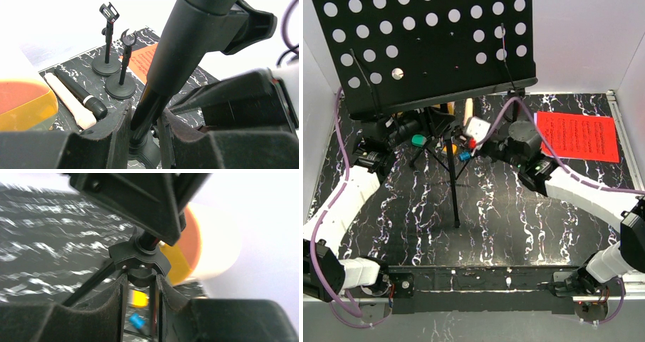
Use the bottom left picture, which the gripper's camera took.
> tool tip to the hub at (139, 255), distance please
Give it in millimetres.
Around 21 mm.
